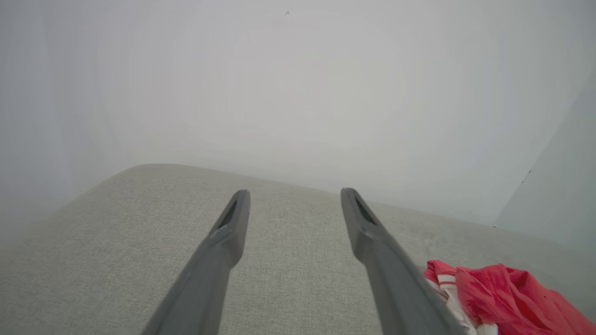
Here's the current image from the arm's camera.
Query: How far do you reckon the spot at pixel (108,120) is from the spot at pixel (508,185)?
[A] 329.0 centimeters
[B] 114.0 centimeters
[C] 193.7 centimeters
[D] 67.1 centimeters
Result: B
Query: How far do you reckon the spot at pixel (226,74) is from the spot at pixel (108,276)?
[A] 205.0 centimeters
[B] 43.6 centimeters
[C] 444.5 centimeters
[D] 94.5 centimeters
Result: B
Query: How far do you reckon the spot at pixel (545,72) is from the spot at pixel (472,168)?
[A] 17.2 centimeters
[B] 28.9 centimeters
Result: B
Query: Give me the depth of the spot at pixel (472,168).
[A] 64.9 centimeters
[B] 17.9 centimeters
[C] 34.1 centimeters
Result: A
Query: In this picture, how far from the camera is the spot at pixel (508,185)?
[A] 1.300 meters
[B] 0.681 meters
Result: B
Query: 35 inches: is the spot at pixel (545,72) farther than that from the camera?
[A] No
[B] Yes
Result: A
